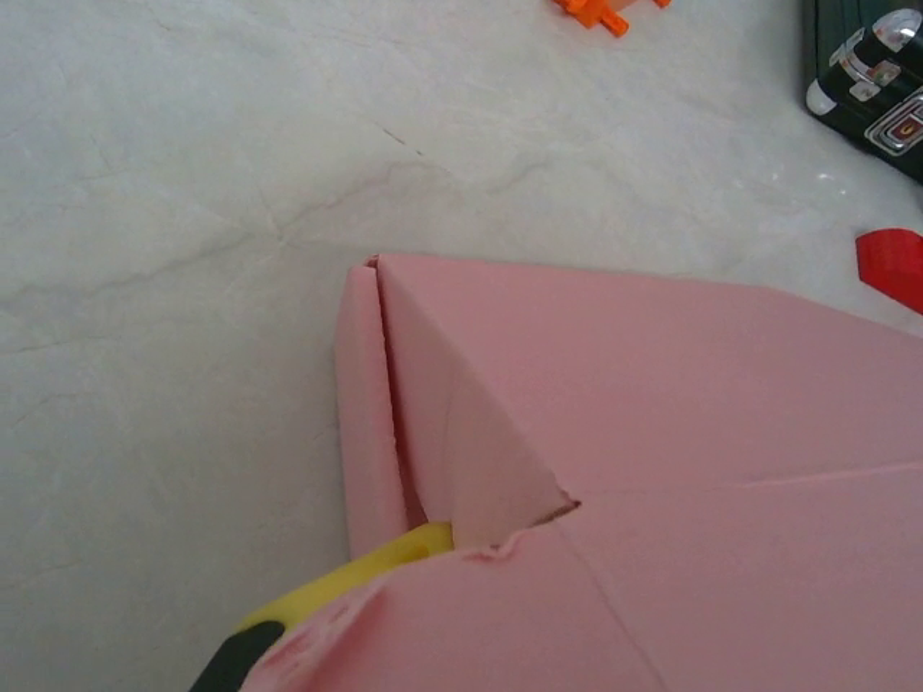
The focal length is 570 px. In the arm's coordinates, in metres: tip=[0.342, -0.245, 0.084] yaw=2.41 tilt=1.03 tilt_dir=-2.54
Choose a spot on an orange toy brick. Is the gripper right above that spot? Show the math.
Orange toy brick: pixel (613, 20)
Going straight down, the gripper lands at: (363, 603)
Error right in the image ≈ 0.112 m
Error up in the image ≈ 0.296 m
Image right, in the arm's axes = (cos(yaw), sin(yaw)) = (cos(2.41), sin(2.41)) = (-0.744, 0.668)
Image up, in the arm's axes = (-sin(yaw), cos(yaw)) = (-0.668, -0.744)
Move = error right · image right + error up · image up = 0.112 · (-0.744, 0.668) + 0.296 · (-0.668, -0.744) = (-0.281, -0.145) m
Goal = tip + move = (0.342, -0.245) + (-0.281, -0.145) = (0.061, -0.390) m
Distance to move = √((-0.281)² + (-0.145)²) = 0.316 m
Lined up (within 0.02 m)? 0.316 ≥ 0.02, so no
